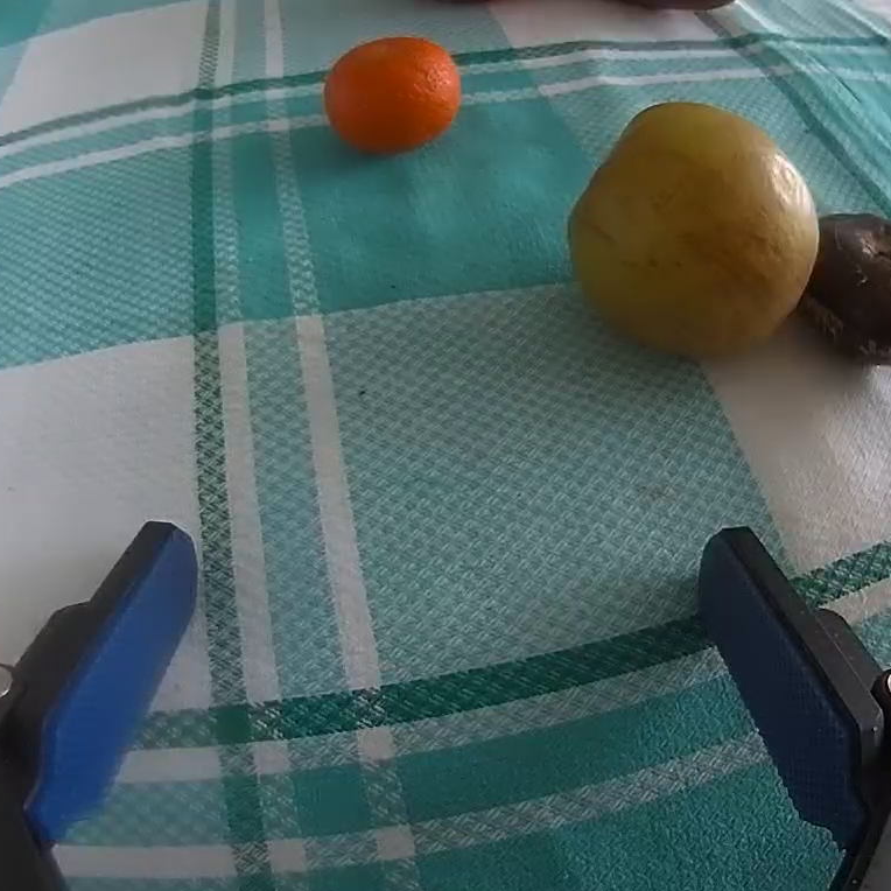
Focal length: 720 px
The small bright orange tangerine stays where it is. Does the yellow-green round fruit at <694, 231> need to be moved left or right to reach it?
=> Left
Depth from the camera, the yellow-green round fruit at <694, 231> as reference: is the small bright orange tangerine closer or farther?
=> Farther
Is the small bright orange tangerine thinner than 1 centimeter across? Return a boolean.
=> False
